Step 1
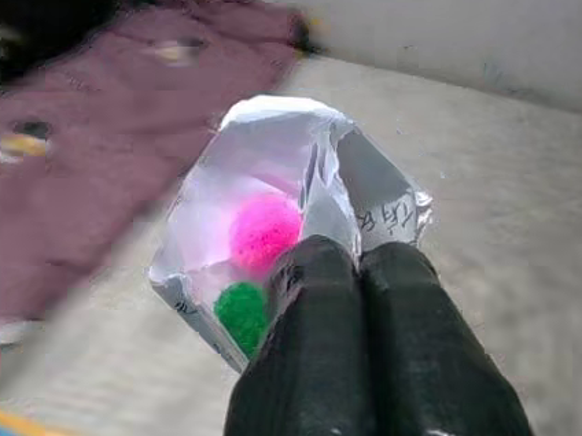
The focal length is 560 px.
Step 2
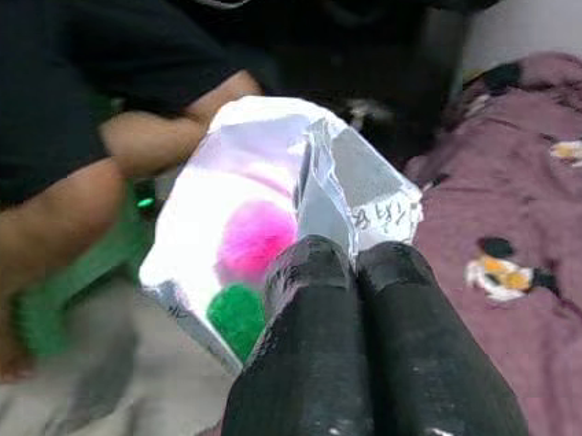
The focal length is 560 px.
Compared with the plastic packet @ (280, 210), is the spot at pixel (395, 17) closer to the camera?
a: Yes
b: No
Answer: b
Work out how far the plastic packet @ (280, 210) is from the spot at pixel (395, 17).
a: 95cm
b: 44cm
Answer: a
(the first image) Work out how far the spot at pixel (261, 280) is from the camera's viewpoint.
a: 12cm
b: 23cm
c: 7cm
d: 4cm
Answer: a
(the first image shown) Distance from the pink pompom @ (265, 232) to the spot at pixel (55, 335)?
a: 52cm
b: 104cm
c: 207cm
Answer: a
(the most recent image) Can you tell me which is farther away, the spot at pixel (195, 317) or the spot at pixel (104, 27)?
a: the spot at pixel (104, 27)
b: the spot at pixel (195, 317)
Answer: a
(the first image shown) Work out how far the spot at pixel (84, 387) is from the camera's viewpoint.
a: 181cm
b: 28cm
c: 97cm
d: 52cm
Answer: d
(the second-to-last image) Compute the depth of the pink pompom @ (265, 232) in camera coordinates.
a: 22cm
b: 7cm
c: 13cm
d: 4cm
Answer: c
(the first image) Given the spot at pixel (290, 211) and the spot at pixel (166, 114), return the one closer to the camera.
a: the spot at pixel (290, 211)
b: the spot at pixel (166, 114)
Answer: a
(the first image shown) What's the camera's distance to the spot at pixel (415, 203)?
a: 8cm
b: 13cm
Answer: b
